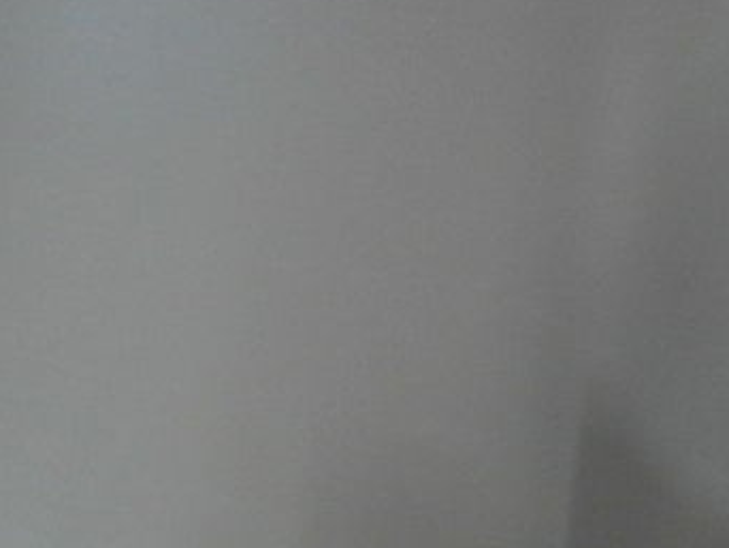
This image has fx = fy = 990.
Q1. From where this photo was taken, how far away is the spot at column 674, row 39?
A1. 42.6 cm

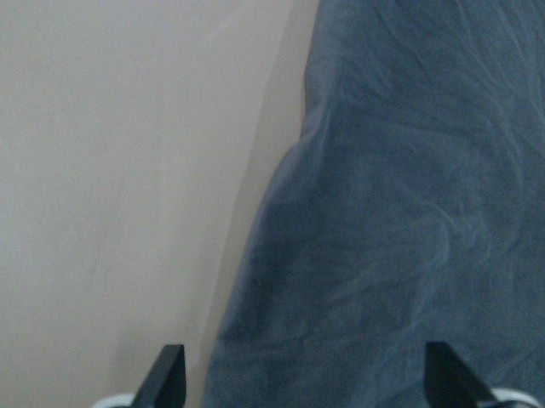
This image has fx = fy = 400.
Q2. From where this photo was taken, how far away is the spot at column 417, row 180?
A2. 26.6 cm

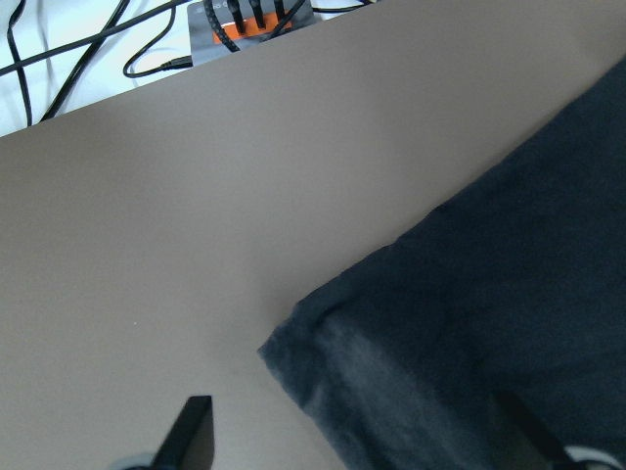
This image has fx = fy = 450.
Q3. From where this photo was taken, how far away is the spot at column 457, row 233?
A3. 24.9 cm

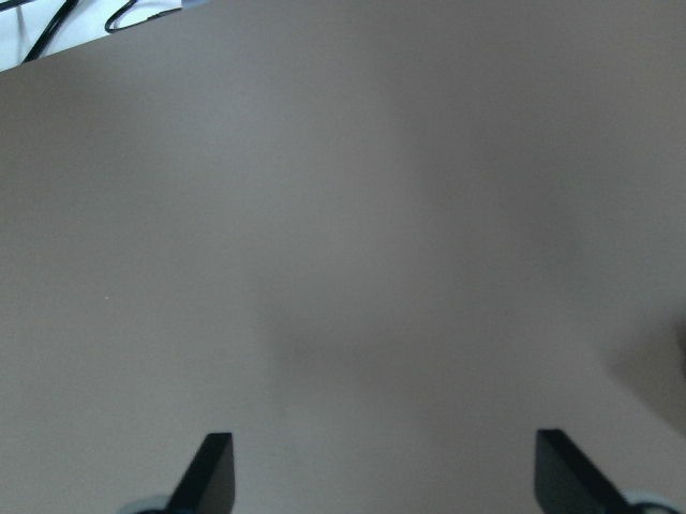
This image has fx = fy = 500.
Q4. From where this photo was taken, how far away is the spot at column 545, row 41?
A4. 27.7 cm

